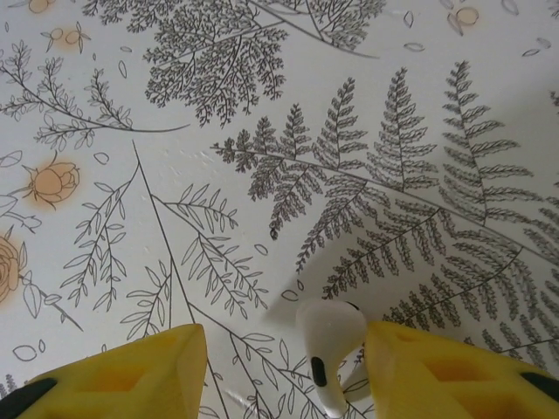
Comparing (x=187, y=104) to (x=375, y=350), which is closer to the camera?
(x=375, y=350)

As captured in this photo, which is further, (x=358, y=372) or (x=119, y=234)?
(x=119, y=234)

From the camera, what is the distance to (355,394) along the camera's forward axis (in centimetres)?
9.3

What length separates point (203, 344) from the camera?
9.3 centimetres

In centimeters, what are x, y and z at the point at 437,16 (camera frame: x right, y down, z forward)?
(5.6, -7.0, 12.1)

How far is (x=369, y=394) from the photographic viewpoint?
0.305 ft

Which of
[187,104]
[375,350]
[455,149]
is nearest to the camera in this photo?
[375,350]

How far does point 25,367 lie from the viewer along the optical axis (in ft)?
0.363

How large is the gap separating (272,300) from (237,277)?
0.014m

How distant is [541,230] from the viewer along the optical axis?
0.318 feet

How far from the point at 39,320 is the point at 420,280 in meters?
0.125

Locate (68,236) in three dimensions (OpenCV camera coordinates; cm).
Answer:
(-7.7, 1.0, 12.1)

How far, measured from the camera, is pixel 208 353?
4.04 inches

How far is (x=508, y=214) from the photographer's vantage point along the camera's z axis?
10.0 centimetres

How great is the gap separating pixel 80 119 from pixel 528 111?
161mm

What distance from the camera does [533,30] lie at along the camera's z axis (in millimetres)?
114
